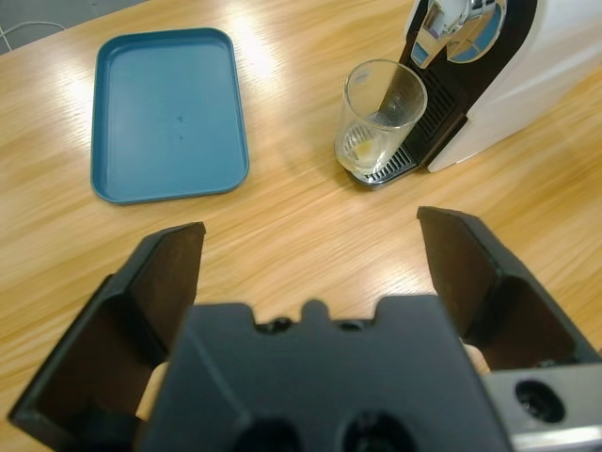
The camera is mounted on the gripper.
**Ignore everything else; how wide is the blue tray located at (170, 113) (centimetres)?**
17.0

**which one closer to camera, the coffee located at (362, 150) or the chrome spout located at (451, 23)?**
chrome spout

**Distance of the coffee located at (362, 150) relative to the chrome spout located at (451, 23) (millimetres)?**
110

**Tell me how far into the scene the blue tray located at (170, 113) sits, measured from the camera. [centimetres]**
33.5

